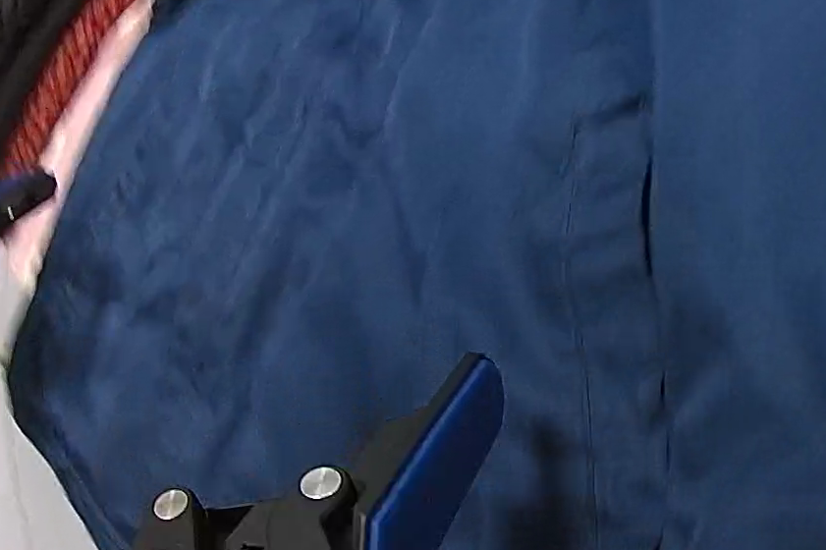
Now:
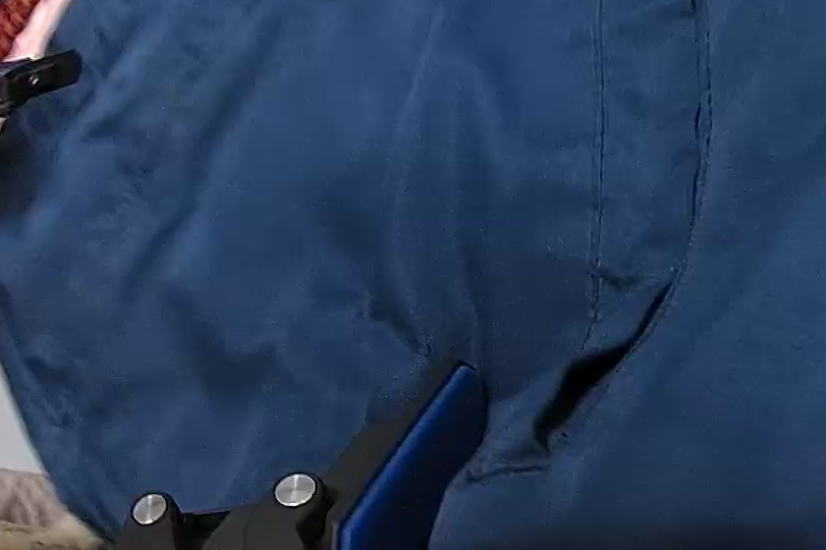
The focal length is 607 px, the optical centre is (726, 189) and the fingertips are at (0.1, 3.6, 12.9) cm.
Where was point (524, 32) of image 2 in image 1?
[506, 276]
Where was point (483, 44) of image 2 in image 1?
[475, 286]
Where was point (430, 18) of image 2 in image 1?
[425, 253]
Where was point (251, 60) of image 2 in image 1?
[273, 262]
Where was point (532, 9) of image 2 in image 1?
[512, 250]
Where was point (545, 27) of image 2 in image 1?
[523, 272]
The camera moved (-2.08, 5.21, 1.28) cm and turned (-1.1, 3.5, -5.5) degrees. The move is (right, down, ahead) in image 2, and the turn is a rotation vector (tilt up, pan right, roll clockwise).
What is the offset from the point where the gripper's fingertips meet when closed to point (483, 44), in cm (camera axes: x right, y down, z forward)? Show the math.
In image 1: (475, 286)
Lens distortion: too large to triangulate
Depth ≈ 13.7 cm
Right of the camera ≈ -5.9 cm
Down from the camera ≈ -3.5 cm
From the fingertips = (right, down, depth) − fingertips = (-5.9, -3.5, 13.7) − (0.1, 3.6, 12.9) = (-6.0, -7.1, 0.8) cm
Would closing now pinch that exact spot? no
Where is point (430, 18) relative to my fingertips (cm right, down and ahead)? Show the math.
In image 1: (425, 253)
Lens distortion: too large to triangulate
Depth ≈ 14.8 cm
Right of the camera ≈ -8.1 cm
Down from the camera ≈ -4.7 cm
From the fingertips = (right, down, depth) − fingertips = (-8.1, -4.7, 14.8) − (0.1, 3.6, 12.9) = (-8.2, -8.3, 1.9) cm
Would closing now pinch that exact spot? no
